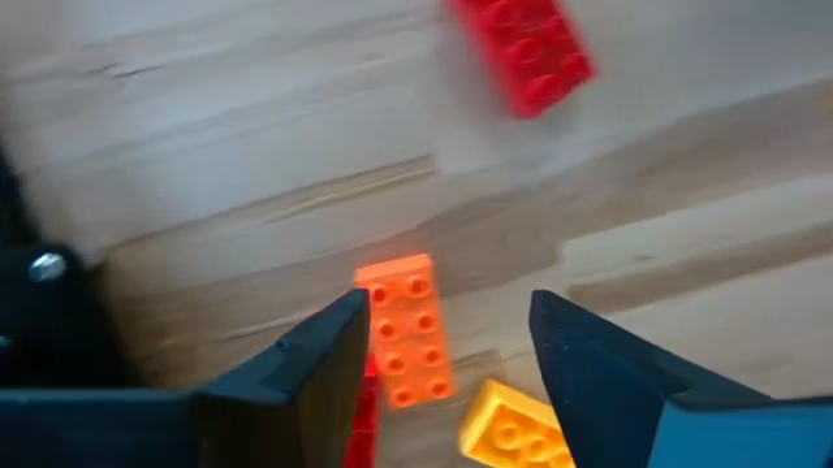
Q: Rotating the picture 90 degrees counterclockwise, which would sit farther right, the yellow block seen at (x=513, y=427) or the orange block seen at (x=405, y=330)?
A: the yellow block
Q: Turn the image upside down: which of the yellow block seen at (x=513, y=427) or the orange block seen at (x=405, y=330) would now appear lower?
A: the orange block
